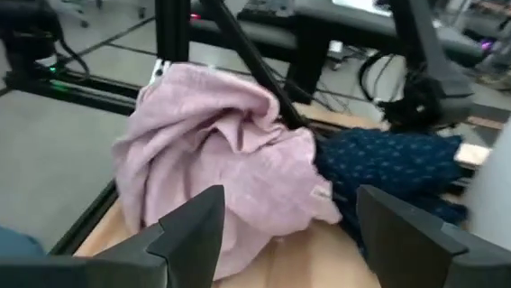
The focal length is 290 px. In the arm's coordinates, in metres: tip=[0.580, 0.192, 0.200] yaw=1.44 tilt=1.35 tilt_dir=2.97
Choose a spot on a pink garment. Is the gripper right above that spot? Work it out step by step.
Pink garment: pixel (214, 165)
Going straight down, the gripper lands: below the image
Gap right in the image ≈ -0.039 m
Gap up in the image ≈ 0.116 m
Image right, in the arm's axes = (cos(yaw), sin(yaw)) = (cos(1.44), sin(1.44)) = (0.130, 0.991)
Image up, in the arm's axes = (-sin(yaw), cos(yaw)) = (-0.991, 0.130)
Move = gap right * image right + gap up * image up = -0.039 * (0.130, 0.991) + 0.116 * (-0.991, 0.130) = (-0.120, -0.024) m
Goal = tip + move = (0.580, 0.192) + (-0.120, -0.024) = (0.460, 0.168) m
Length of the move = sqrt((-0.120)^2 + (-0.024)^2) = 0.122 m
Lined up (within 0.02 m)? 0.122 >= 0.02, so no
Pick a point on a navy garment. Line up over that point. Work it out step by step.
Navy garment: pixel (389, 165)
Going straight down, the gripper lands: below the image
Gap right in the image ≈ 0.148 m
Gap up in the image ≈ 0.177 m
Image right, in the arm's axes = (cos(yaw), sin(yaw)) = (cos(1.44), sin(1.44)) = (0.130, 0.991)
Image up, in the arm's axes = (-sin(yaw), cos(yaw)) = (-0.991, 0.130)
Move = gap right * image right + gap up * image up = 0.148 * (0.130, 0.991) + 0.177 * (-0.991, 0.130) = (-0.156, 0.170) m
Goal = tip + move = (0.580, 0.192) + (-0.156, 0.170) = (0.424, 0.362) m
Length of the move = sqrt((-0.156)^2 + 0.170^2) = 0.231 m
Lined up already (within 0.02 m)? 0.231 >= 0.02, so no
